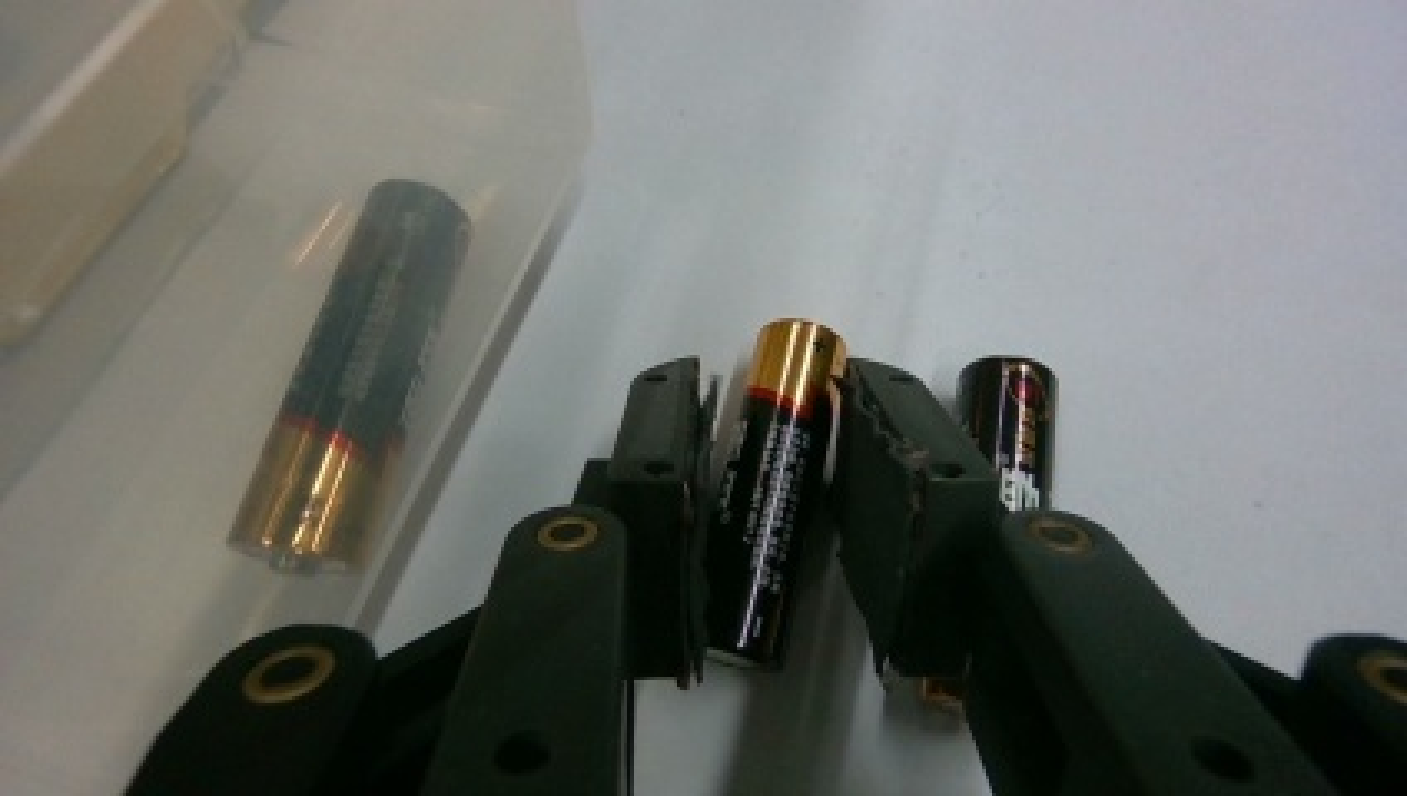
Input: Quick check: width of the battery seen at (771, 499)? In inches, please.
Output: 0.5 inches
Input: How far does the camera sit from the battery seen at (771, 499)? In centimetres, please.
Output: 8.8 centimetres
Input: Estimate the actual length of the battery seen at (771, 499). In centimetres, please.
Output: 4.5 centimetres
